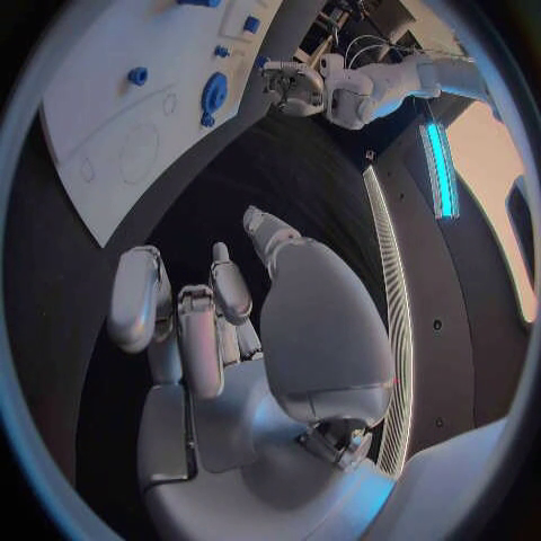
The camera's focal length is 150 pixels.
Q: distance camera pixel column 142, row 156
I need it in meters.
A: 0.130
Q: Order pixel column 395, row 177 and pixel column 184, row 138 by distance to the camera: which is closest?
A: pixel column 184, row 138
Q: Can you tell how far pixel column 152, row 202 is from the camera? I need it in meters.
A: 0.208
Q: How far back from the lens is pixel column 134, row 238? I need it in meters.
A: 0.195
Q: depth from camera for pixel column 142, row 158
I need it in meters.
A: 0.132
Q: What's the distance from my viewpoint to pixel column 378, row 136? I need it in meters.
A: 1.918
